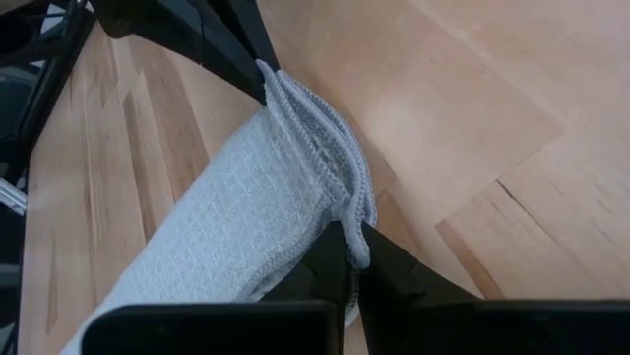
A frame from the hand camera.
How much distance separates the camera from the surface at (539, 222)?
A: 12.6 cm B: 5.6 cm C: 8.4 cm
C
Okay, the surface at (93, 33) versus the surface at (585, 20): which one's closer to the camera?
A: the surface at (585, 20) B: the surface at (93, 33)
A
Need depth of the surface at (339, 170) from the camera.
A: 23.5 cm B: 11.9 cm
B
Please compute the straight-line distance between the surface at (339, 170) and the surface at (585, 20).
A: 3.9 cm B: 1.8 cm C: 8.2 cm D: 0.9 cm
C
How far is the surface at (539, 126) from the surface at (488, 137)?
1.3 cm
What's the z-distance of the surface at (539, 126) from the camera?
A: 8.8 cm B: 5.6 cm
A
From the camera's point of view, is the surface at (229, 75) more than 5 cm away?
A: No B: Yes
B
